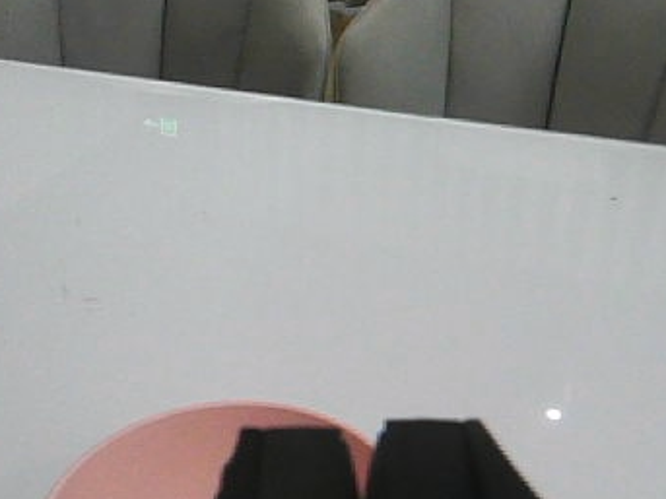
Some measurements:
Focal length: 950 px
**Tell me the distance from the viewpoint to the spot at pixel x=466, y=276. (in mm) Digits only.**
599

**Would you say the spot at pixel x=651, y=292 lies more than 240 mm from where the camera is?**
Yes

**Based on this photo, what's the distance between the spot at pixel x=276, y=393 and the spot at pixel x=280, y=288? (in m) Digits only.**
0.106

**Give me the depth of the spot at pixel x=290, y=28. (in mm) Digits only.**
933

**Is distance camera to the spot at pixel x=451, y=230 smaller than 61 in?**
Yes

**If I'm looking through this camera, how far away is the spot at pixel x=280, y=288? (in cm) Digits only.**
58.2

